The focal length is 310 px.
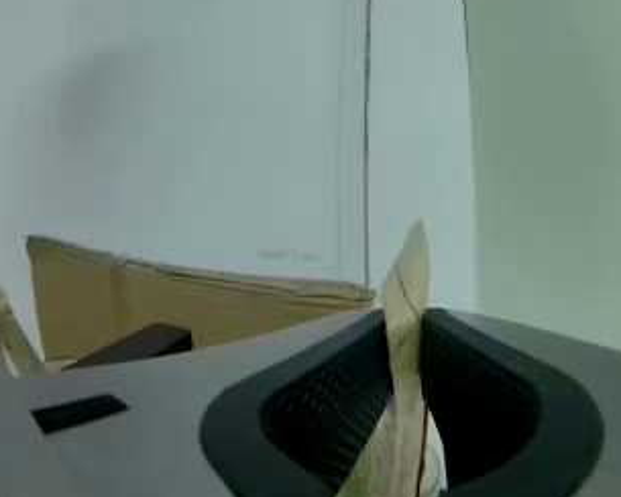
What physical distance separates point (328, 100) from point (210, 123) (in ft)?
0.449

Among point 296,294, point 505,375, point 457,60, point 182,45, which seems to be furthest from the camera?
point 182,45

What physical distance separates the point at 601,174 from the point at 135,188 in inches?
24.06

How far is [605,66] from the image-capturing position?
244 millimetres

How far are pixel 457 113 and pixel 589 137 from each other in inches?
10.40

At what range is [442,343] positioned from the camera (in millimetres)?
94

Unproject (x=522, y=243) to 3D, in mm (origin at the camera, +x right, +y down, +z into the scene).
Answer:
(267, 8, 340)

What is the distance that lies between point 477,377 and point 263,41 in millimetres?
343

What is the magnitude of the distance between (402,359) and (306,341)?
3.7 centimetres

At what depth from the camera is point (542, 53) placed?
276mm

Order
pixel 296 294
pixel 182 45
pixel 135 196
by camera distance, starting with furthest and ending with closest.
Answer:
pixel 135 196 → pixel 182 45 → pixel 296 294

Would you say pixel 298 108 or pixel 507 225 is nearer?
pixel 298 108

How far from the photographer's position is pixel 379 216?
251 mm

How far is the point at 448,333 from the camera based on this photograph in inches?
3.52

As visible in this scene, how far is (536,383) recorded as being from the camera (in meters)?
0.055

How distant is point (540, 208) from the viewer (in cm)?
32.4

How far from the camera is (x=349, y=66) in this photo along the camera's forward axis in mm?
252

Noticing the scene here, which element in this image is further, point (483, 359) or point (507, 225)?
point (507, 225)

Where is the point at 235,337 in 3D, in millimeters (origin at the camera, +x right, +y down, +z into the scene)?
(-71, 82, 308)

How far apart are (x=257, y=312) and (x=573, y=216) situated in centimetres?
39.5

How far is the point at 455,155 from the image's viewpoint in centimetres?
21.8

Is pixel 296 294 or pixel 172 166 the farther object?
pixel 172 166

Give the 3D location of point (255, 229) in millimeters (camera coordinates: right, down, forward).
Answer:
(-55, -18, 325)
